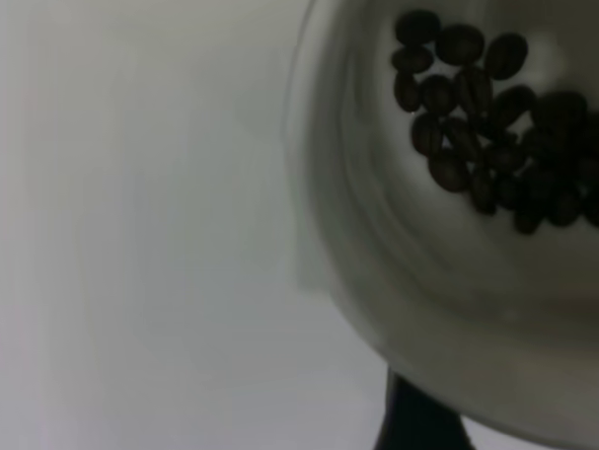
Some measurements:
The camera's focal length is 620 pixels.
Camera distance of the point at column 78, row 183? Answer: Maybe 22.4 cm.
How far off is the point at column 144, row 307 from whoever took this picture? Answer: Somewhere near 23.7 cm.
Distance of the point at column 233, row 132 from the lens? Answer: The depth is 19.5 cm.
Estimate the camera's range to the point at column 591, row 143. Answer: It's roughly 16.8 cm from the lens.
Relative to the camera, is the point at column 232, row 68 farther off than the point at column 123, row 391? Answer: no
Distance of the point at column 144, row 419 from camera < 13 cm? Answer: no
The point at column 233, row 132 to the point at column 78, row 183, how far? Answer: It's about 6.6 cm.
